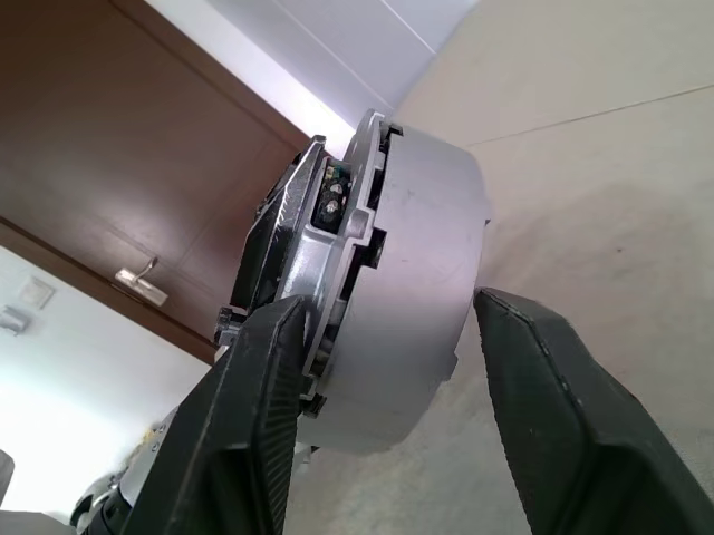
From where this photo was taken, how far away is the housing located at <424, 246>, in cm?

10.1 centimeters

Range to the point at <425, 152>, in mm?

116 millimeters

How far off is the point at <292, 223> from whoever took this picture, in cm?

12.6 centimeters

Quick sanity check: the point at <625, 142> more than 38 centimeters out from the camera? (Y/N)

N

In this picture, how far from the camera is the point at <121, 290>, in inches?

50.2 inches

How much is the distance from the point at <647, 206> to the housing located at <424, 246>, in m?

0.143 meters

